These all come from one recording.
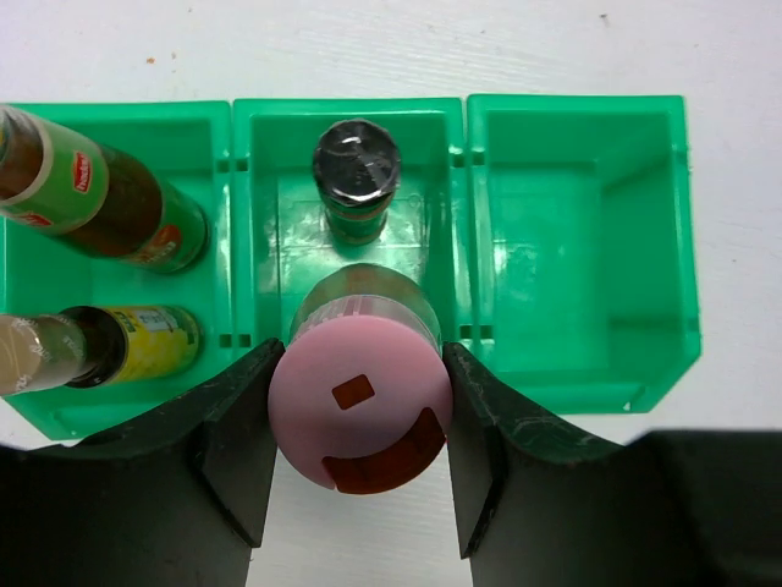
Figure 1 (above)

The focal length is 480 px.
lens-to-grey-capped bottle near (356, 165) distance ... 215 mm
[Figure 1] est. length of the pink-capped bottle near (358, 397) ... 67 mm
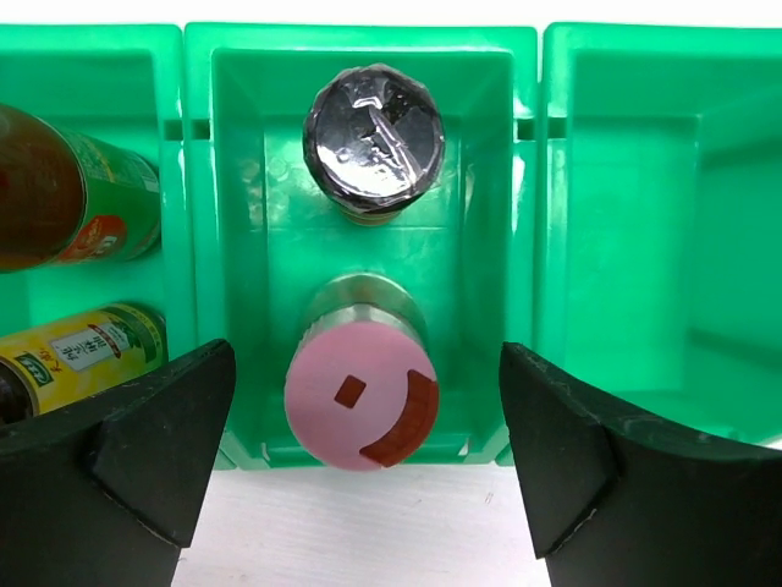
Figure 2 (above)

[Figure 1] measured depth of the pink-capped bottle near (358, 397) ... 118 mm
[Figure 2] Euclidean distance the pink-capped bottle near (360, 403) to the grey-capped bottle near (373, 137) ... 77 mm
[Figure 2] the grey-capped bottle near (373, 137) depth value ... 134 mm
